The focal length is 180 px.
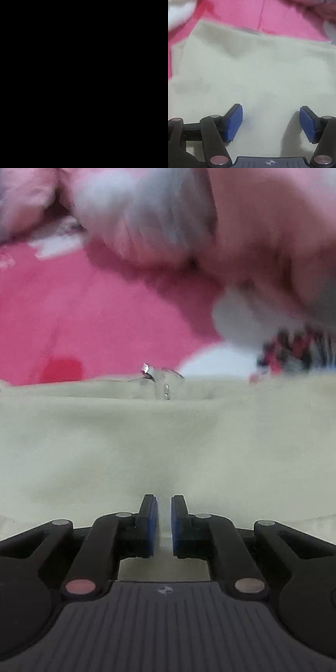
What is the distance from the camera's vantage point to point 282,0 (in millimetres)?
382

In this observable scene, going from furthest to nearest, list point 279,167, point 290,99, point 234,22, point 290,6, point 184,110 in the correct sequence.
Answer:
point 290,6, point 234,22, point 290,99, point 184,110, point 279,167

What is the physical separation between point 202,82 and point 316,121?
0.13m

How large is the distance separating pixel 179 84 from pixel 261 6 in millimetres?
254

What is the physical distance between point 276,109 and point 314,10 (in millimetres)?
312

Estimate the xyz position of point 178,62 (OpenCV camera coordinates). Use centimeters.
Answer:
(-9.1, -2.4, 19.9)

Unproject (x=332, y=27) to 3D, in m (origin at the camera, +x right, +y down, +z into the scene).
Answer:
(0.196, -0.136, 0.376)

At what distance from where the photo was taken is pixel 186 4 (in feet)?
0.81

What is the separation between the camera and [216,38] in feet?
0.72

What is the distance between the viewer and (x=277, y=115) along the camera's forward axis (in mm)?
190

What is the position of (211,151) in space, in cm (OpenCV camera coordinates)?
(-1.8, 2.9, 7.0)

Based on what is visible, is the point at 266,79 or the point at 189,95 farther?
the point at 266,79

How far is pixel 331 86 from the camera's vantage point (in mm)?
225

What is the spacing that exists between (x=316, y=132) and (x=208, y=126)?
6.3cm

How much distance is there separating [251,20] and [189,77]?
0.586 feet

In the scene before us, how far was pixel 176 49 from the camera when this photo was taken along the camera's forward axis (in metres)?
0.21

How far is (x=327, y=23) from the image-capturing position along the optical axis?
1.237ft

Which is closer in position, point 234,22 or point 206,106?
point 206,106

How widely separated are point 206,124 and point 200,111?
79mm

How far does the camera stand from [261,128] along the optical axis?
0.18m

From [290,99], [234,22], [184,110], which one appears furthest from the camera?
[234,22]

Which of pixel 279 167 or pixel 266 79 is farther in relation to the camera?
pixel 266 79

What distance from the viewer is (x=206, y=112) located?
170mm
